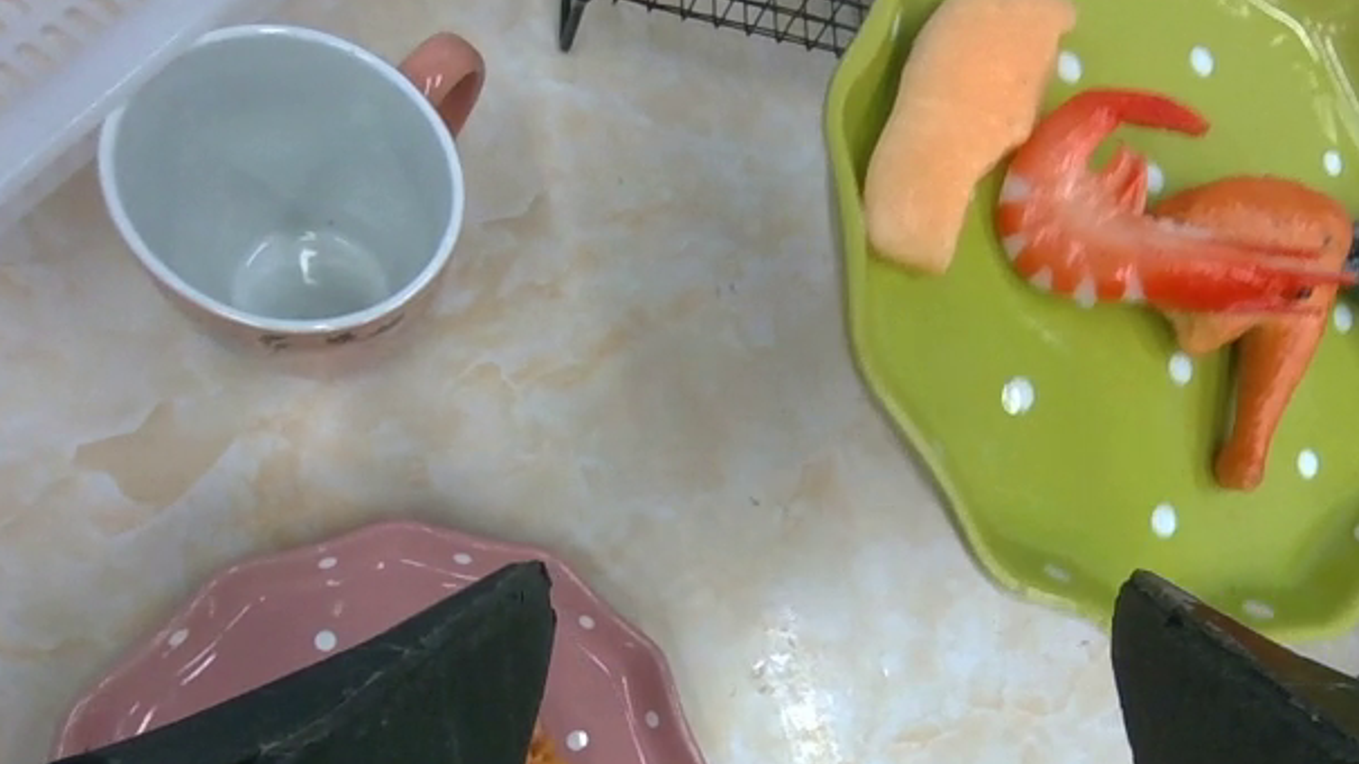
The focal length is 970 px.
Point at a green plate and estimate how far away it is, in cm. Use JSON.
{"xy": [1232, 19], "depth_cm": 25.1}
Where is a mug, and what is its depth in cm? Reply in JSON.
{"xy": [279, 167], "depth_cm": 29.4}
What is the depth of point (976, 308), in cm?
21.3
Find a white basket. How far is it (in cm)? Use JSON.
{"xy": [16, 21], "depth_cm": 30.7}
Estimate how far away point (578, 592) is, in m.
0.334
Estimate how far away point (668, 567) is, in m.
0.371
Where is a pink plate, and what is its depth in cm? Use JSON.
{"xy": [299, 603], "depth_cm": 30.6}
